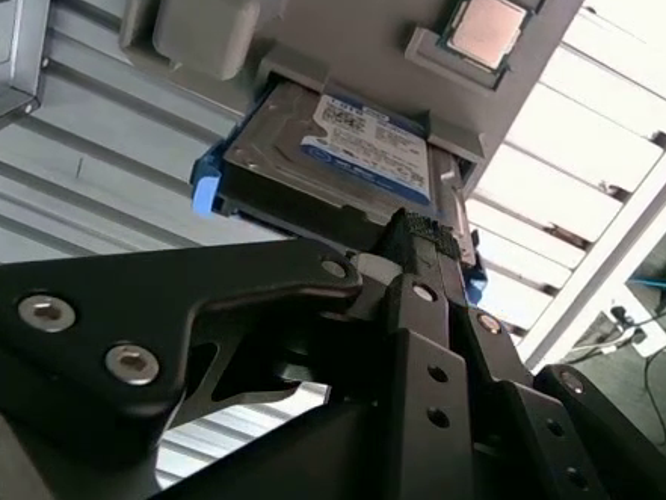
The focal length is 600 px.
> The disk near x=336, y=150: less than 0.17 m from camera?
No.
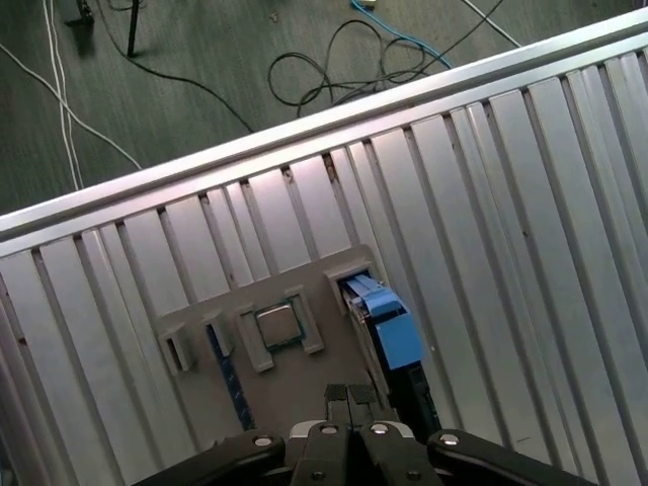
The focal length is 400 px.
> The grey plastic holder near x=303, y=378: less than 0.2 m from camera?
No.
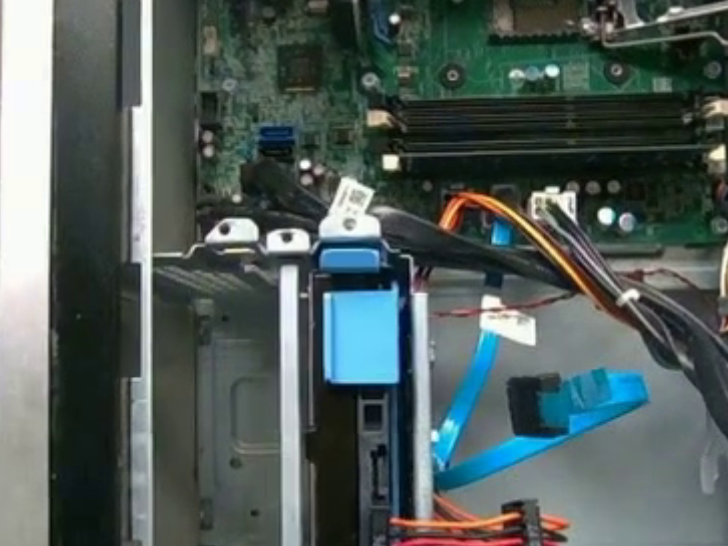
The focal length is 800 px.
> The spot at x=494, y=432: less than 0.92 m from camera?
Yes.
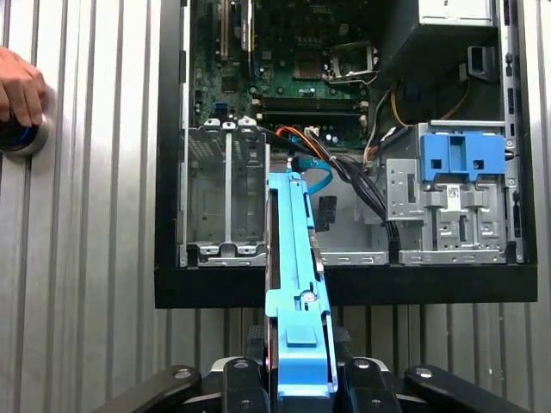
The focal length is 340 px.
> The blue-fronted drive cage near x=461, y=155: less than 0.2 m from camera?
No.
